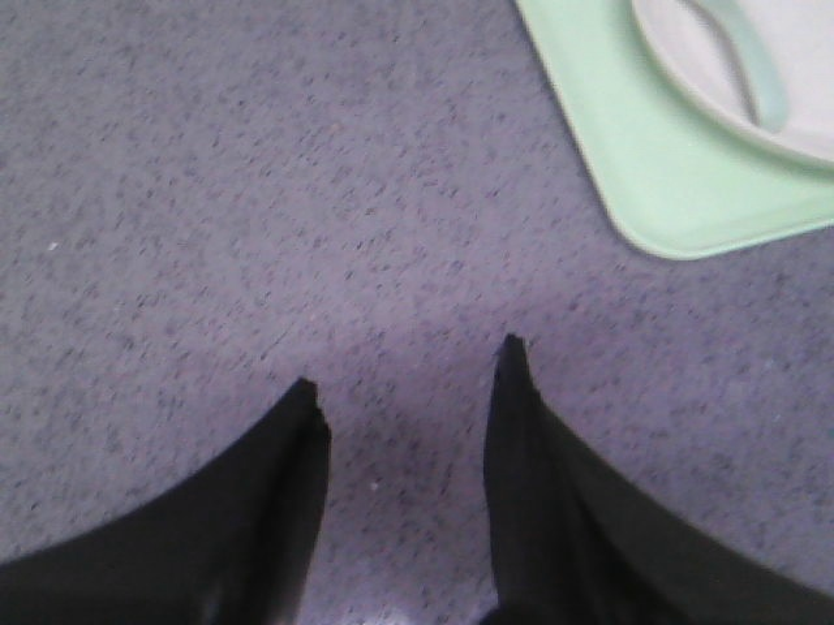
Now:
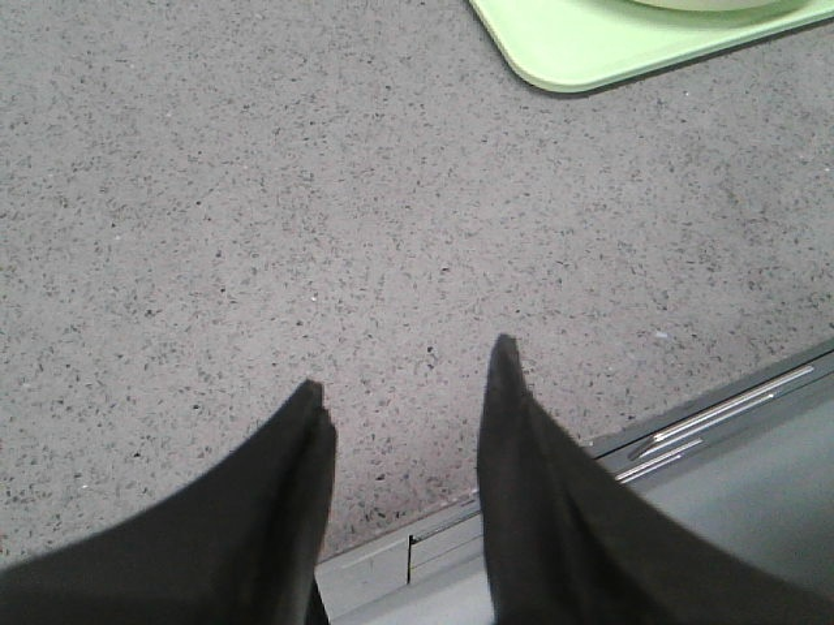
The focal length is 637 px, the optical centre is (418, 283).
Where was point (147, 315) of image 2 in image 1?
hidden
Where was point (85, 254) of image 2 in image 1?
[147, 410]
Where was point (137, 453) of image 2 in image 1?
out of view
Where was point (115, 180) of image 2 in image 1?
[181, 321]
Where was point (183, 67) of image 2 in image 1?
[257, 184]
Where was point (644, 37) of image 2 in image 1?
[772, 186]
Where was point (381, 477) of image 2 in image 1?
out of view
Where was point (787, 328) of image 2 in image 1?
out of view
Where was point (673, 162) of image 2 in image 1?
[789, 357]
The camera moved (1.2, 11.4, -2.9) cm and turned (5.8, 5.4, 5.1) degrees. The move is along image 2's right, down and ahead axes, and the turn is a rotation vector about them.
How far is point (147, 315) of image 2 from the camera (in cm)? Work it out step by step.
In image 1: hidden, so can't triangulate
Depth ≈ 29.0 cm
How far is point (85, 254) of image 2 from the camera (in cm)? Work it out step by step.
In image 1: (147, 410)
Lens distortion: small
Without the rotation = (147, 410) rotated by (-5.8, -5.4, -5.1) degrees = (80, 515)
Parallax in y = 515 - 254 = 261 px
Pixels from centre = 515 - 283 = 232 px
Depth = (focal length · move down - pixels from centre · move ahead) / parallax = (637 · 11.4 - 232 · (-2.9)) / 261 = (7261.8 - (-672.8)) / 261 = 7934.6 / 261 = 30.4 cm
